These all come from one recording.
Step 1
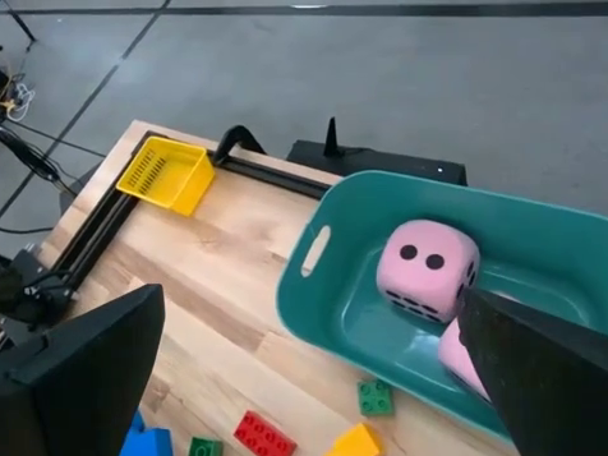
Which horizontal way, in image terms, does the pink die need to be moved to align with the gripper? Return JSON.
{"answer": "left"}
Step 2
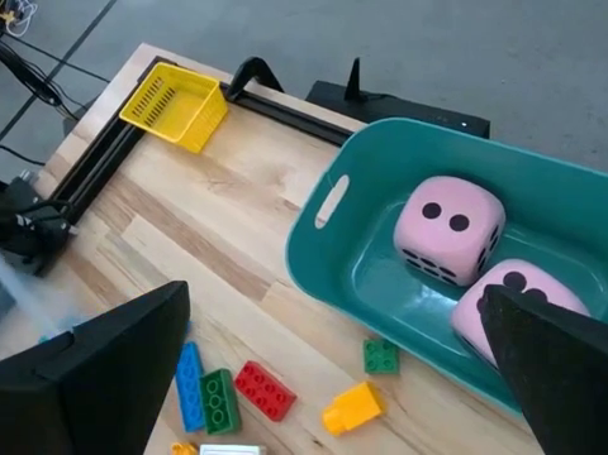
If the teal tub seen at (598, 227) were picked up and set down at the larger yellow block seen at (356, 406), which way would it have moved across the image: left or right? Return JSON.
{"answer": "left"}
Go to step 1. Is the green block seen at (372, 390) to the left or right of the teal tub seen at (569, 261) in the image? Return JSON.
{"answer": "left"}
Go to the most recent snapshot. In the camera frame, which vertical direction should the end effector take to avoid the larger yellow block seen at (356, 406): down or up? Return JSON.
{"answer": "up"}
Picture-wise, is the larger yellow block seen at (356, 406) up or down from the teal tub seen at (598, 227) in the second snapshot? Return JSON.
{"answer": "down"}
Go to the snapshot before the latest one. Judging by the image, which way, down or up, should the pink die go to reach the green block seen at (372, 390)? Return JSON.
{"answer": "down"}
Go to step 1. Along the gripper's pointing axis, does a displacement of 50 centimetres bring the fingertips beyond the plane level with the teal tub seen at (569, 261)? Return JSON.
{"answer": true}
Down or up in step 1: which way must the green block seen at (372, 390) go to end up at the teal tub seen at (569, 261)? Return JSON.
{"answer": "up"}
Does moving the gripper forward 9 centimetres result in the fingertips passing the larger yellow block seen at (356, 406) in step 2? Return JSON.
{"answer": false}
